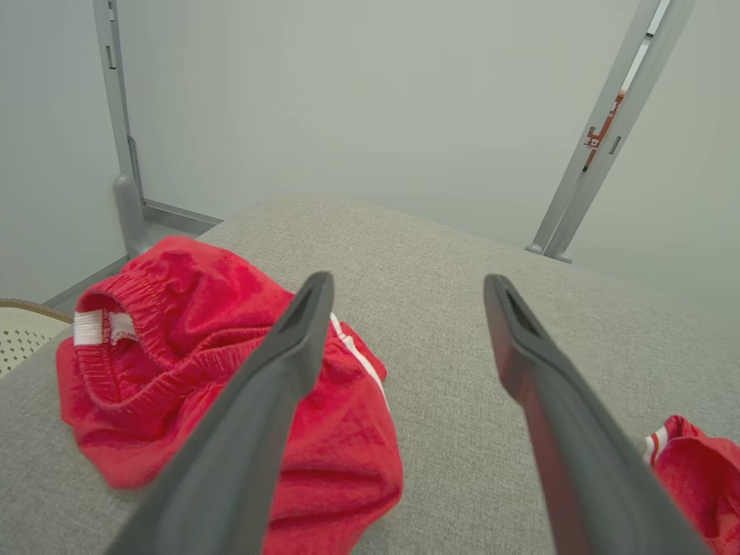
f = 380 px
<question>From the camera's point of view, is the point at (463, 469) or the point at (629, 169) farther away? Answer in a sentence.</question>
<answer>Between the point at (463, 469) and the point at (629, 169), the one that lies farther from the camera is the point at (629, 169).</answer>
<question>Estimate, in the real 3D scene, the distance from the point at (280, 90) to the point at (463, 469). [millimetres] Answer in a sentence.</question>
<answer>Between the point at (280, 90) and the point at (463, 469), the distance is 788 millimetres.</answer>
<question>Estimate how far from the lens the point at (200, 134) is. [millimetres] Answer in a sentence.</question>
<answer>The camera is separated from the point at (200, 134) by 878 millimetres.</answer>
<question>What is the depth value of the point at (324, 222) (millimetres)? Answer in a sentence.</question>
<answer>The camera is separated from the point at (324, 222) by 466 millimetres.</answer>
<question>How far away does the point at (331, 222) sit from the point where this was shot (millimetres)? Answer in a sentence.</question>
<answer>In camera coordinates, the point at (331, 222) has a depth of 468 millimetres.</answer>
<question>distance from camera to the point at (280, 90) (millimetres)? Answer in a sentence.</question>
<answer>The camera sees the point at (280, 90) at a depth of 782 millimetres.</answer>
